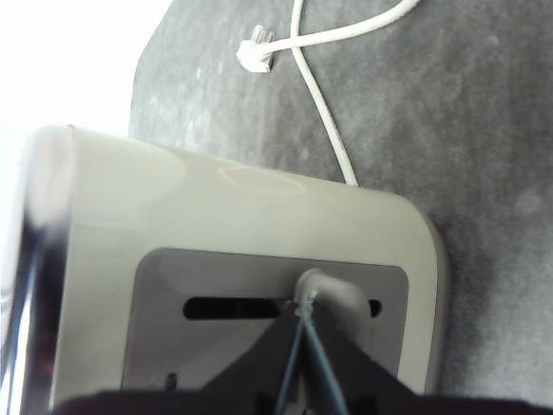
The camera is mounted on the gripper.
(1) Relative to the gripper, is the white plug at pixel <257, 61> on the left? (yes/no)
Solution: Yes
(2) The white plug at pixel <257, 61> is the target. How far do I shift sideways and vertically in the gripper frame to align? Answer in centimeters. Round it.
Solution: 5 centimeters left, 7 centimeters up
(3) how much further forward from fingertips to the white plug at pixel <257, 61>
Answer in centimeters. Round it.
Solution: 32 centimeters
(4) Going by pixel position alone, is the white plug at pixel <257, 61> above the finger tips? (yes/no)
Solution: Yes
